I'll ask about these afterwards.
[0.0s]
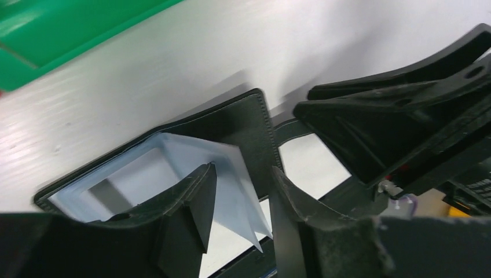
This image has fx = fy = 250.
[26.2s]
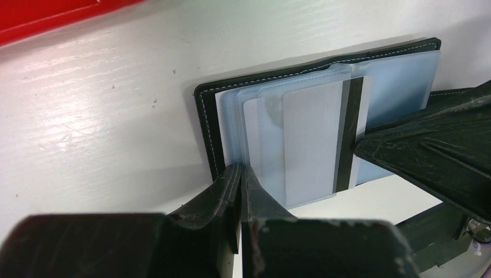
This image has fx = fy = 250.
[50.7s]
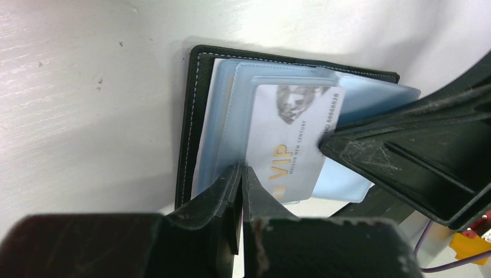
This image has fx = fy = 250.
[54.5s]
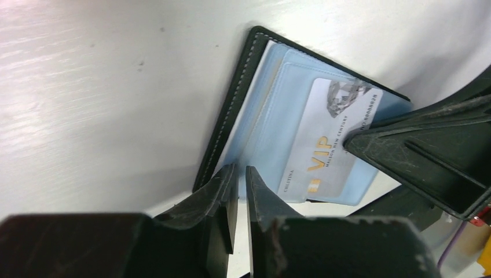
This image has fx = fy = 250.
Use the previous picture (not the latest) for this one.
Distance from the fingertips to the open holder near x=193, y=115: 45 mm.
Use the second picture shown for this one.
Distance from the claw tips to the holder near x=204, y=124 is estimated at 36 mm.
